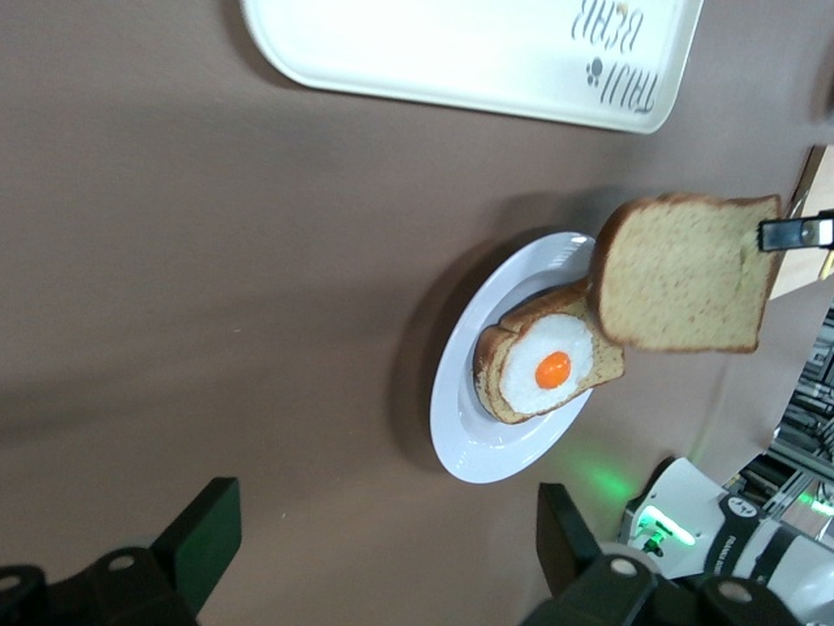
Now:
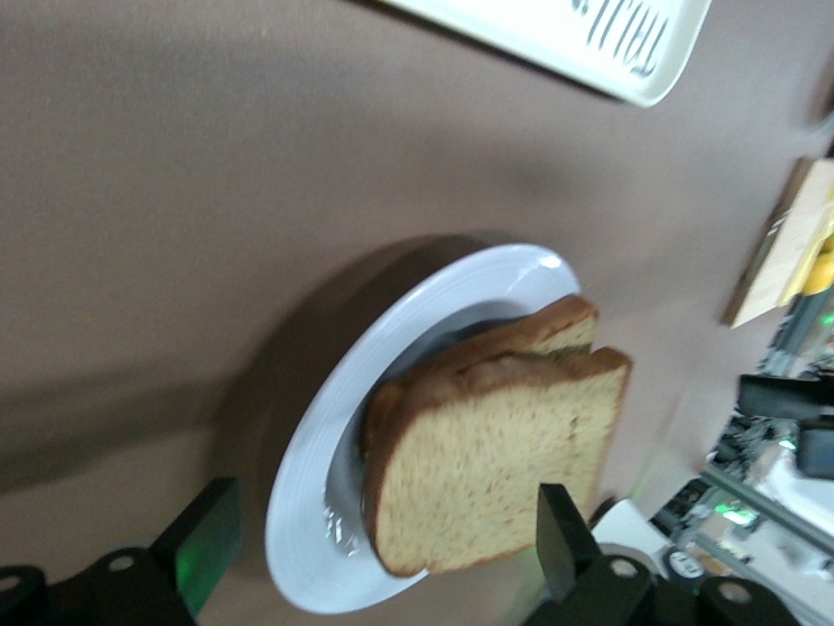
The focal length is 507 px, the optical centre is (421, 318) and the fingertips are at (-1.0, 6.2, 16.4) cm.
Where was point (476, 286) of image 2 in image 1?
[531, 264]
